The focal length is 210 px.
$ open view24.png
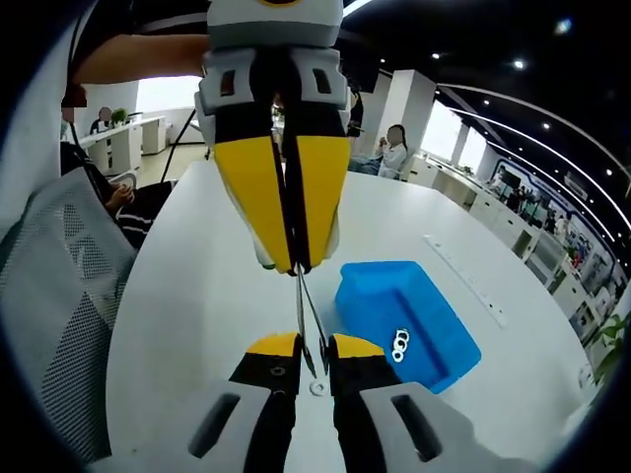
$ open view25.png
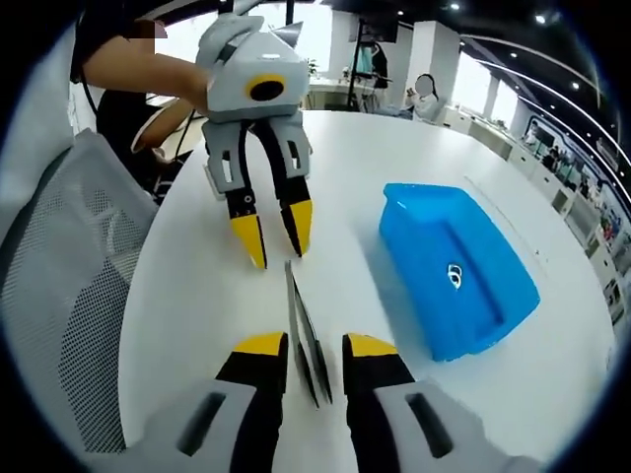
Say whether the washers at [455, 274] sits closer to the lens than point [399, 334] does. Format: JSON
{"result": false}

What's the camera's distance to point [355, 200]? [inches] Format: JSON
{"result_in": 10.1}

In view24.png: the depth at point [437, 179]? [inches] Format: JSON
{"result_in": 105.4}

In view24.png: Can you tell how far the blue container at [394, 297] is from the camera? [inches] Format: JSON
{"result_in": 10.8}

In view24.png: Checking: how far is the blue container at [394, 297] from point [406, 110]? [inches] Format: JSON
{"result_in": 165.4}

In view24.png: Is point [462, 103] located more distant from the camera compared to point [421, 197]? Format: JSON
{"result": true}

